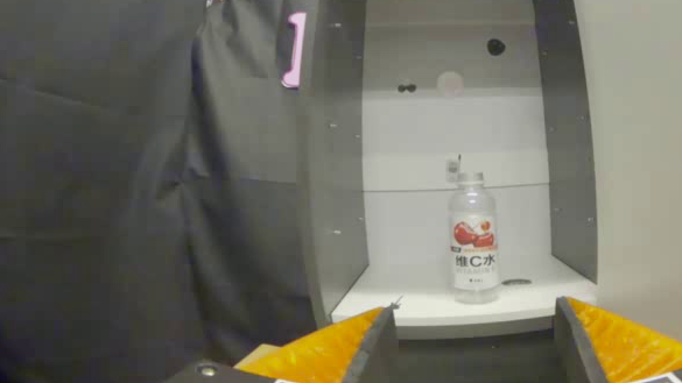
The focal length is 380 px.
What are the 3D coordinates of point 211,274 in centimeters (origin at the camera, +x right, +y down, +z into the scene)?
(-47.8, 34.7, 126.9)

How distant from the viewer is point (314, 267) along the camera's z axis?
0.476 meters

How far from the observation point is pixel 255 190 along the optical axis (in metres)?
1.287

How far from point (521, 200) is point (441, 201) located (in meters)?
0.166

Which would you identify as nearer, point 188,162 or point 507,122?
point 507,122

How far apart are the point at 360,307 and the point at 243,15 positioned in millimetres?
1365

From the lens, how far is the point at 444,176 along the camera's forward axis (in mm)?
736

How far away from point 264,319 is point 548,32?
1.313 m

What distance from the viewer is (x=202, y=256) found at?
1268 millimetres

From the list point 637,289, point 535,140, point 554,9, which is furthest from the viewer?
point 535,140

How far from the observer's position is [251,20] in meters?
1.369

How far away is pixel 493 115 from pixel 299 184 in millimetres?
460

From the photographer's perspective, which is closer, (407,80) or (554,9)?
(554,9)

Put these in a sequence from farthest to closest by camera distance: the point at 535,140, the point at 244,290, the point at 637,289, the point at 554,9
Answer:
1. the point at 244,290
2. the point at 535,140
3. the point at 554,9
4. the point at 637,289

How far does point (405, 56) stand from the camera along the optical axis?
28.78 inches

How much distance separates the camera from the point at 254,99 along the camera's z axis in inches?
52.36

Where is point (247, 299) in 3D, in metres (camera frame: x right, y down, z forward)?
(-0.353, 0.442, 1.272)

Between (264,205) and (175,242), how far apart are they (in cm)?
36.1

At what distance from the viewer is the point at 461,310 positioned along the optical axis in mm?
492

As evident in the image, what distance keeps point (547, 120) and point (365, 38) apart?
43.8cm

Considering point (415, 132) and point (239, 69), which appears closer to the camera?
point (415, 132)

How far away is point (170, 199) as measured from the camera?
1.209 meters

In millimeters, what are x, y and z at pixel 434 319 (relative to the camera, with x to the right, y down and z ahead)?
(112, 205, 481)
